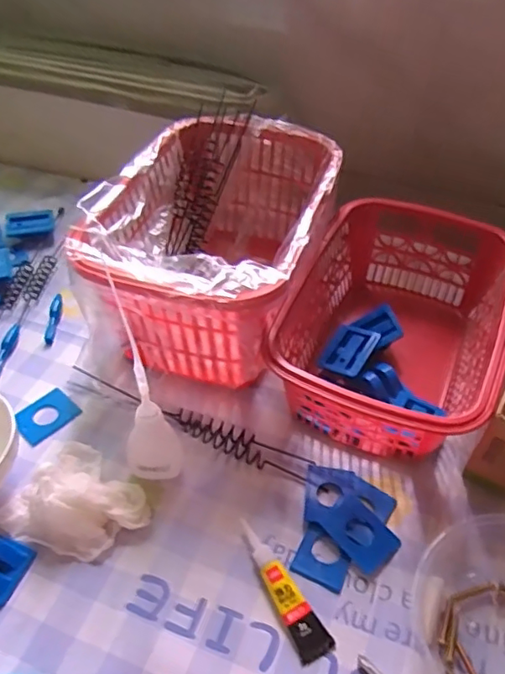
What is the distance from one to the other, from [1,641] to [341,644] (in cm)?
18.6

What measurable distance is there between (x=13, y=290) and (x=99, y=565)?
10.43 inches

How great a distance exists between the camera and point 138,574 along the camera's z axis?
335mm

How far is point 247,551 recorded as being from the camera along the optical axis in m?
0.35

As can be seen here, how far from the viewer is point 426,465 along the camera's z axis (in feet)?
1.28

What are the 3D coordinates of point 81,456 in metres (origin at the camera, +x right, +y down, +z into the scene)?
(-0.112, 0.078, 0.375)

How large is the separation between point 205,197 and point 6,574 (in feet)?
1.04

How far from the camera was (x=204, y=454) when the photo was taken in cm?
38.9

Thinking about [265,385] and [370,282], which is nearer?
[265,385]

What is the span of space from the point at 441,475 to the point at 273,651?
0.16m

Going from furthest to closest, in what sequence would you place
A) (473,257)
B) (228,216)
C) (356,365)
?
(228,216) > (473,257) > (356,365)

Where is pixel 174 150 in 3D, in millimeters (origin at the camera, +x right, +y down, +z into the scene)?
(-66, -158, 485)

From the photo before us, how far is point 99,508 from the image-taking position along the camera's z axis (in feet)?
1.12

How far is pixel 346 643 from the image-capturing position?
31.2 cm

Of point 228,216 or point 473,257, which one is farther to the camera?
point 228,216

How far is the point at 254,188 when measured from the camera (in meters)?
0.53

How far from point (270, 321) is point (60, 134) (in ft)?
1.40

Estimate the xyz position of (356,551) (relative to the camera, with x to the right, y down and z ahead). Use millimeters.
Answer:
(63, 131, 347)

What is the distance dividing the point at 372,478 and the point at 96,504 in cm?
18.0

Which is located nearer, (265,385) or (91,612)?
(91,612)

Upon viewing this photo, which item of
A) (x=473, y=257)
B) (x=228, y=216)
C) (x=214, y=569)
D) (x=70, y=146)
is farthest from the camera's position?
(x=70, y=146)

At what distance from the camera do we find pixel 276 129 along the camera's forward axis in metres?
0.49

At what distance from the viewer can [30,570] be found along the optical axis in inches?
13.31
